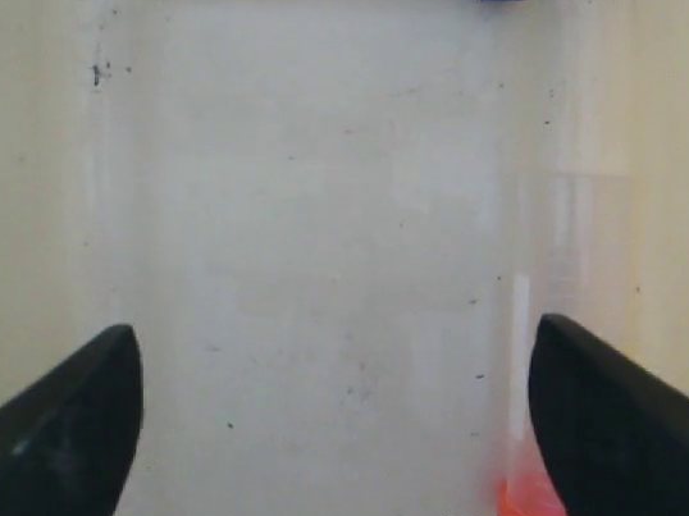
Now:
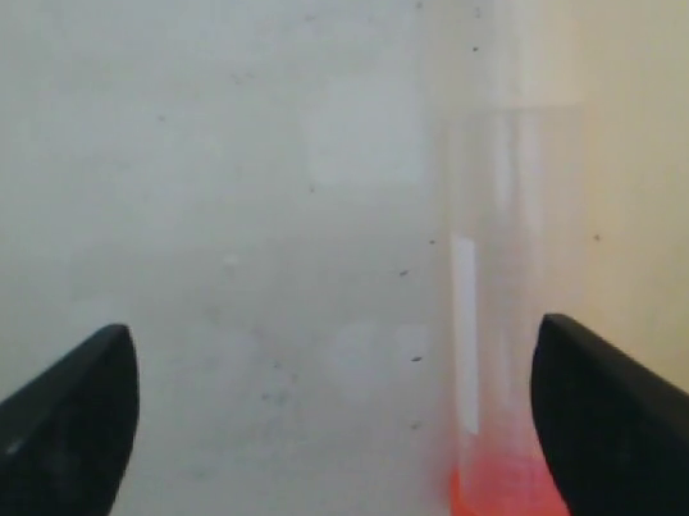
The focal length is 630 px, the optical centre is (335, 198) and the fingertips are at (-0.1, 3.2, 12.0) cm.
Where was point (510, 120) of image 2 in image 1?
[570, 182]
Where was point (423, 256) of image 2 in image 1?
[490, 290]
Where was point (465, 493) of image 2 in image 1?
[510, 493]
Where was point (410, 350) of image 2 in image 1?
[474, 368]
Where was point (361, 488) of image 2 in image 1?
[425, 483]
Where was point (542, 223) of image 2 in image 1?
[589, 269]
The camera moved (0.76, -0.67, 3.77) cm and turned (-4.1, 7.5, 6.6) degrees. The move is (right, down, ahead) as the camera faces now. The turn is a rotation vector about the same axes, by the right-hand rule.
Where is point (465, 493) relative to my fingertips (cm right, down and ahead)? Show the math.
Same point in image 1: (510, 493)
Lens distortion: small
Corrected for the turn = (510, 493) rotated by (4.1, -7.5, -6.6) degrees = (448, 416)
Parallax in y = 416 − 493 = -77 px
Pixels from centre = 416 − 198 = 218 px
Depth = (focal length × move down − pixels from centre × move ahead) / parallax = (630 × (-0.67) − 218 × 3.77) / (-77) = (-422.1 − 821.86) / (-77) = -1243.96 / (-77) = 16.2 cm
Right of the camera = (x − centre x) × depth / focal length = (465 − 335) × 16.2 / 630 = 3.3 cm
Down from the camera = (y − centre y) × depth / focal length = (493 − 198) × 16.2 / 630 = 7.6 cm
From the fingertips = (right, down, depth) − fingertips = (3.3, 7.6, 16.2) − (-0.1, 3.2, 12.0) = (3.4, 4.4, 4.2) cm
Is that point where the fingertips would close? no
